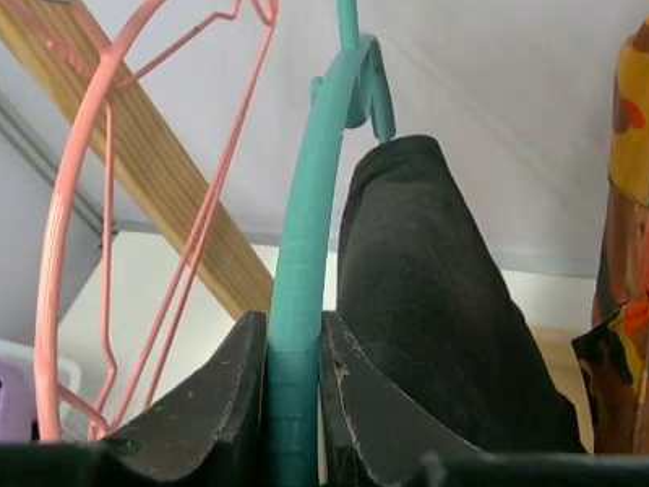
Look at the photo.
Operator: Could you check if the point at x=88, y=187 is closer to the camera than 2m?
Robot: yep
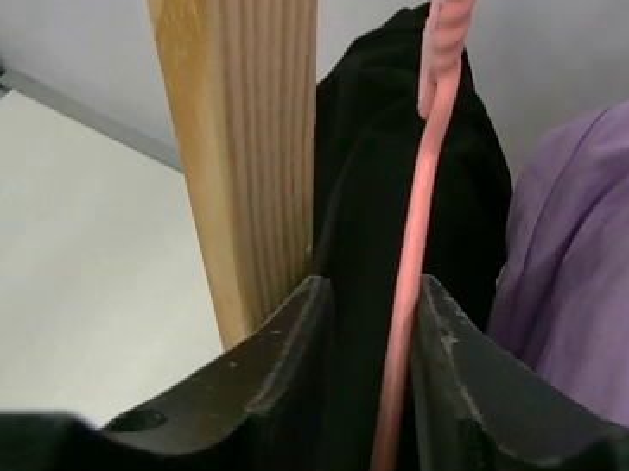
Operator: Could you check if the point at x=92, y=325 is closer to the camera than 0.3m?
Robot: nope
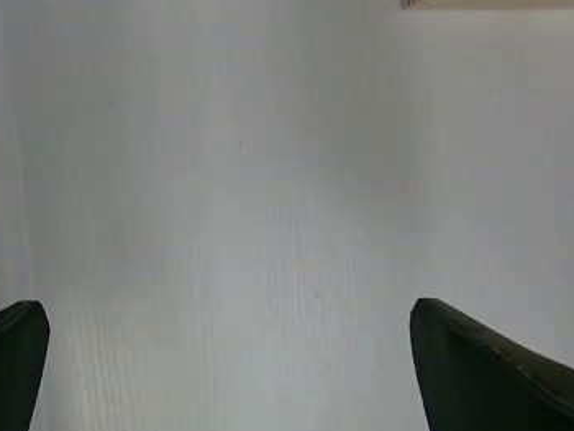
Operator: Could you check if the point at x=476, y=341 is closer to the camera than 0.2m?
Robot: yep
